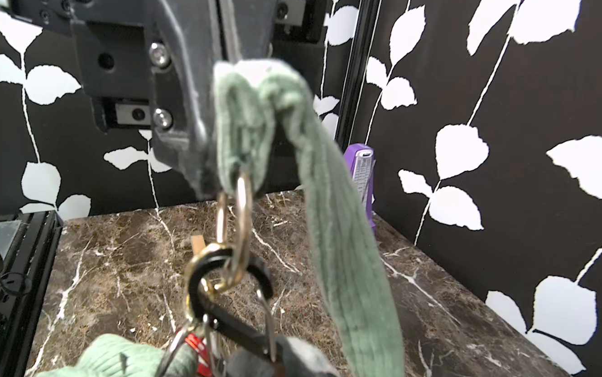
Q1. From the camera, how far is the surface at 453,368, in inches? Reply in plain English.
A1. From the lens, the surface at 453,368 is about 17.7 inches away.

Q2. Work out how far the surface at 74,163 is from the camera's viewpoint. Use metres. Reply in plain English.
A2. The distance from the camera to the surface at 74,163 is 0.582 metres.

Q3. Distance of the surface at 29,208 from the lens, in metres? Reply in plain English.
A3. The distance between the lens and the surface at 29,208 is 0.568 metres.

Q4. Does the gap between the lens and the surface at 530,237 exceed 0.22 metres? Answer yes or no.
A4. Yes.

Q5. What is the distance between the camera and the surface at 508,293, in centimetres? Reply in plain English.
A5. The surface at 508,293 is at a depth of 55.2 centimetres.

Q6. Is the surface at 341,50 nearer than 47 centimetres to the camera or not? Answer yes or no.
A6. No.

